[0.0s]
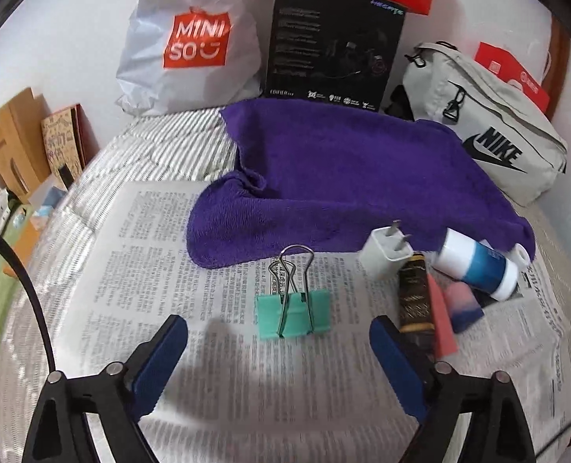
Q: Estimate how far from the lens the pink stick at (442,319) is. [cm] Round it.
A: 13cm
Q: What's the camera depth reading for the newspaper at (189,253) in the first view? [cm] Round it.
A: 15cm
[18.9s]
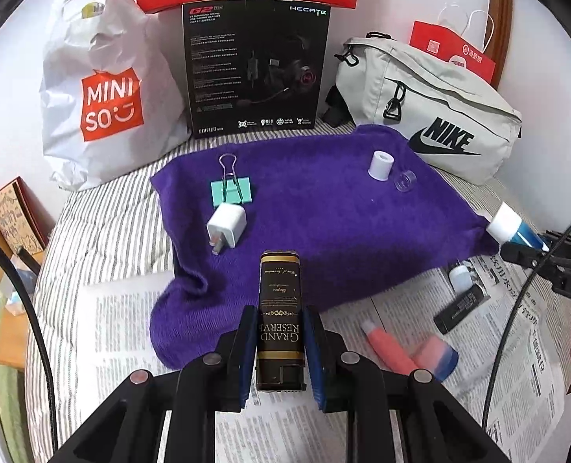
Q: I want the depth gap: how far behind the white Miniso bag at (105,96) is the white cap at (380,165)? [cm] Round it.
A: 10cm
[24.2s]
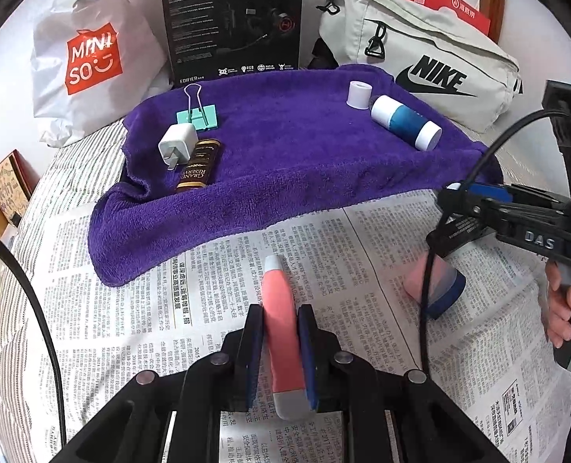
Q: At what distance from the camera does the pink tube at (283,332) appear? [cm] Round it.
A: 10cm
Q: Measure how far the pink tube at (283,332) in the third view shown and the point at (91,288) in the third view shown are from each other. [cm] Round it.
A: 14cm
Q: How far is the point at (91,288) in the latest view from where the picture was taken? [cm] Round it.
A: 12cm
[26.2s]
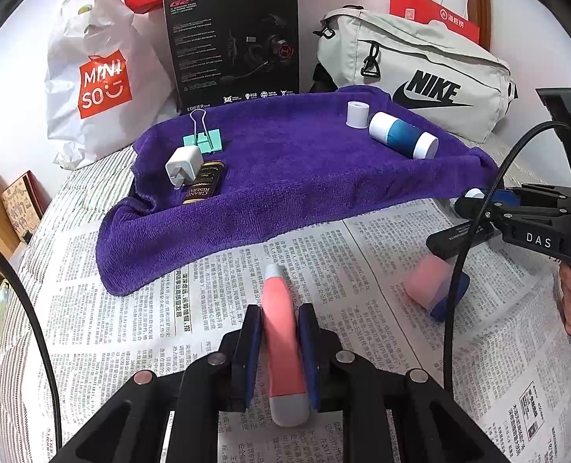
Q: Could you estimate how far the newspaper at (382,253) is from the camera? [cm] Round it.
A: 15cm
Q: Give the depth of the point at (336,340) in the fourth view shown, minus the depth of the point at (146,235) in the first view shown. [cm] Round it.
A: -8cm
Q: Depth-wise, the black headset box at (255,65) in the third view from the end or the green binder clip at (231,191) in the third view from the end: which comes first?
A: the green binder clip
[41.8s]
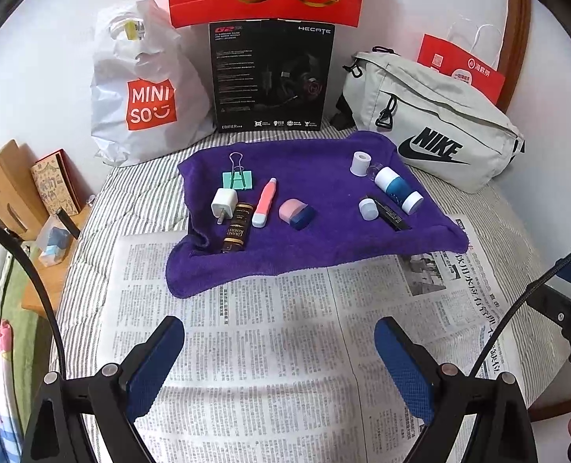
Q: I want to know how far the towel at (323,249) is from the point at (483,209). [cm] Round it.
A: 40cm
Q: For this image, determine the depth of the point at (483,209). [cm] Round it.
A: 37cm
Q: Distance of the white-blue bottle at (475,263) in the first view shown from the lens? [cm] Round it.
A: 14cm
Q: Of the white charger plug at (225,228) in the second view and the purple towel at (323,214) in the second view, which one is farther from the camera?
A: the purple towel
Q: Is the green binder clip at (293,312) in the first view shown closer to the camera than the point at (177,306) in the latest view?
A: yes
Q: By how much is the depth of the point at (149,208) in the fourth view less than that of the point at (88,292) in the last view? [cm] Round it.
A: 7cm
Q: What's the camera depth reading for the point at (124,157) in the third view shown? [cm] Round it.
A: 22cm
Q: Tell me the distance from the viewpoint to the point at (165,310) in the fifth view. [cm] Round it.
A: 23cm
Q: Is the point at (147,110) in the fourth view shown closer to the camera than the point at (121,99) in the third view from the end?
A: no
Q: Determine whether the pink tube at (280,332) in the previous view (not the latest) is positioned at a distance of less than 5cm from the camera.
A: no
